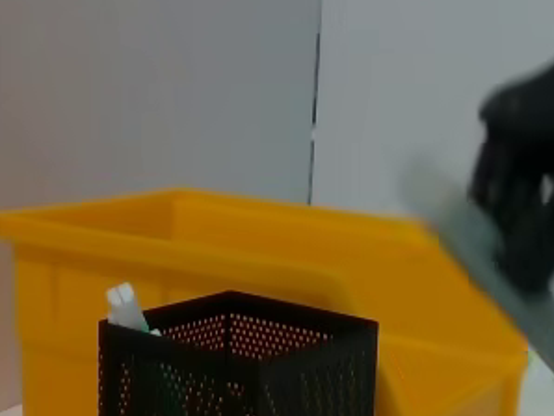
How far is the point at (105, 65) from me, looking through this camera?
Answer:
66.4 cm
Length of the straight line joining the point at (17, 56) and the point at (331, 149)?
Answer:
35.4 cm
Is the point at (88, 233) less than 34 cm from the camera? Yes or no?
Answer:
no
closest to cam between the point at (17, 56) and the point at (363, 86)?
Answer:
the point at (17, 56)
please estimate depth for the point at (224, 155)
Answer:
79.1 cm
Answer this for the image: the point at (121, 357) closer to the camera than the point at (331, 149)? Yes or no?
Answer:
yes
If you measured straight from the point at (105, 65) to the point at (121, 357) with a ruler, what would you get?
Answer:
31.5 cm
